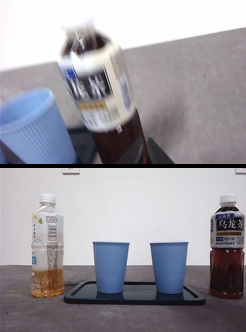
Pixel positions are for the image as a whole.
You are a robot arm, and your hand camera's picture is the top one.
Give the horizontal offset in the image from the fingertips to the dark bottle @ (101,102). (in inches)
left 1.6 inches
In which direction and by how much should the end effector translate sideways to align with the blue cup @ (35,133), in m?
left 0.129 metres
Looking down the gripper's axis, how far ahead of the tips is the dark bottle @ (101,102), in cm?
roughly 6.8 centimetres
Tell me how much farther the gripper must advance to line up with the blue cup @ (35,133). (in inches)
roughly 3.9 inches
